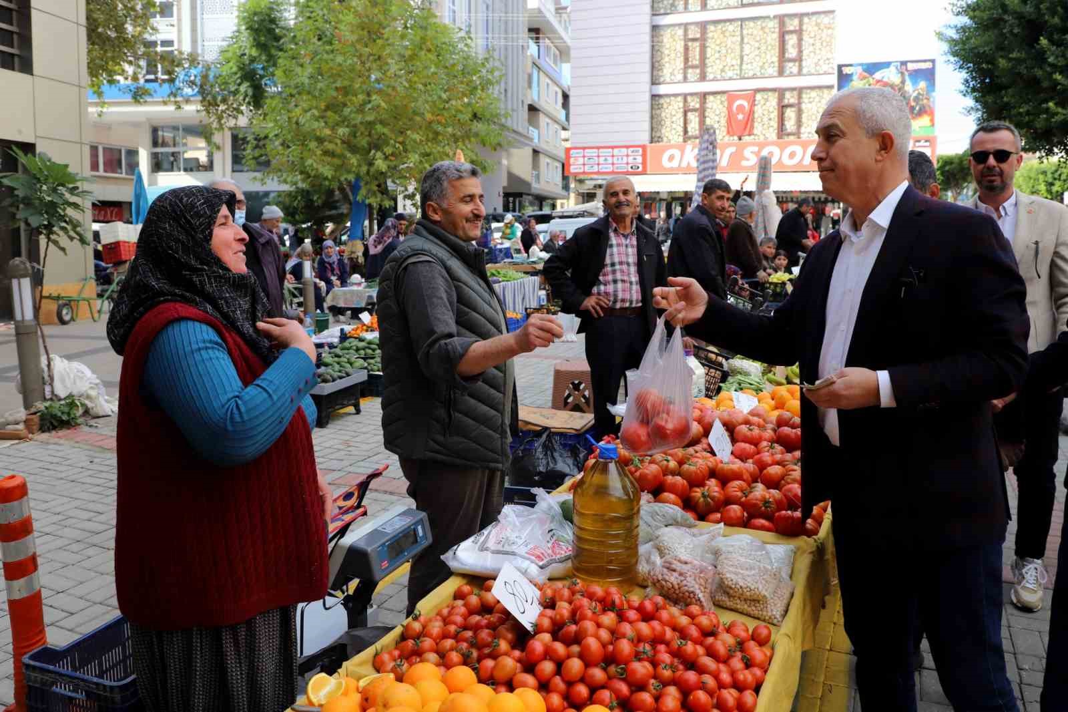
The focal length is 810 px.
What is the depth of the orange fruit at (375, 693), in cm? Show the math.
Edges: (391, 674), (364, 711)
True span ≈ 11.2 cm
Span in the image = √((391 − 364)² + (711 − 674)²) = 46 px
Depth = focal length × true span ÷ span in the image = 810 × 11.2 ÷ 46 = 197.2 cm
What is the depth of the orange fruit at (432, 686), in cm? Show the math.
Edges: (420, 678), (435, 711)
True span ≈ 8.6 cm
Span in the image = √((435 − 420)² + (711 − 678)²) = 36 px
Depth = focal length × true span ÷ span in the image = 810 × 8.6 ÷ 36 = 193.5 cm
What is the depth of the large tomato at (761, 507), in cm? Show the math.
Edges: (742, 505), (776, 505)
True span ≈ 13.6 cm
Span in the image = 776 − 742 = 34 px
Depth = focal length × true span ÷ span in the image = 810 × 13.6 ÷ 34 = 324.0 cm
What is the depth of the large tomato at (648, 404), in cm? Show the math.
Edges: (648, 389), (648, 423)
True span ≈ 12.7 cm
Span in the image = 423 − 389 = 34 px
Depth = focal length × true span ÷ span in the image = 810 × 12.7 ÷ 34 = 302.6 cm
